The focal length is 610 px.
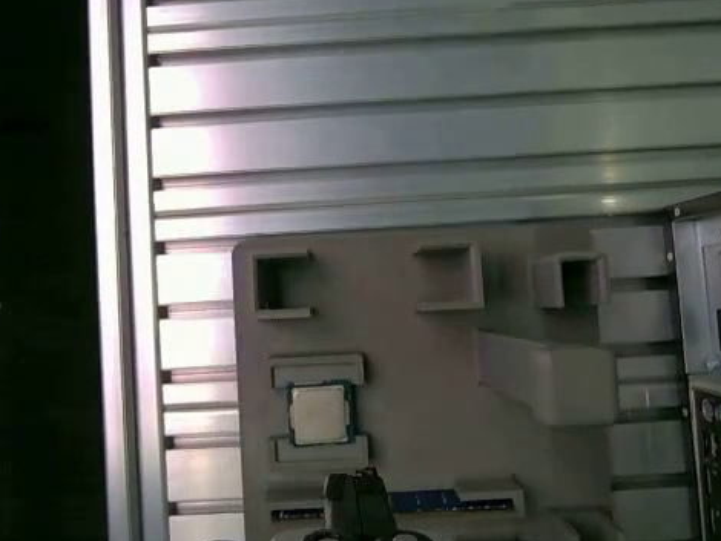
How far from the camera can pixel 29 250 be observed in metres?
1.21

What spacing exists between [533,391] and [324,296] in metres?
0.16

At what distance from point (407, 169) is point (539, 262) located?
0.320ft

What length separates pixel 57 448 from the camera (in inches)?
46.89

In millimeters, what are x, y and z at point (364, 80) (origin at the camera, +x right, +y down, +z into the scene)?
(2, -120, 382)

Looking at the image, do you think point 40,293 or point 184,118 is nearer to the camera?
point 184,118

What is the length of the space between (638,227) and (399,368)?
17.3 cm

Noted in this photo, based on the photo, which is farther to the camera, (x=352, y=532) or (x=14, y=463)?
(x=14, y=463)

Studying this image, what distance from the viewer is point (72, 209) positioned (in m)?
1.22

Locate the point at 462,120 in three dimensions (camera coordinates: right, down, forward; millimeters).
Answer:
(64, -94, 384)

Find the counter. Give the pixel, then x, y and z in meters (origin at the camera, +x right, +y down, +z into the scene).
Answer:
(444, 83), at (0.052, -0.118, 0.385)

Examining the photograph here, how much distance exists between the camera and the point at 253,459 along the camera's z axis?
14.16 inches

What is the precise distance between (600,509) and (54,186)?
119.2 centimetres

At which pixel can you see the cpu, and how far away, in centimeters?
[321,416], 35.2 centimeters

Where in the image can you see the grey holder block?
(553, 379)

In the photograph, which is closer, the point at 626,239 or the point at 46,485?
the point at 626,239

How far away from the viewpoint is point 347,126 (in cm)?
38.1

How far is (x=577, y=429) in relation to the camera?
0.37 meters

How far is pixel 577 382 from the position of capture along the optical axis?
0.23m

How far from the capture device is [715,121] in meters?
0.39
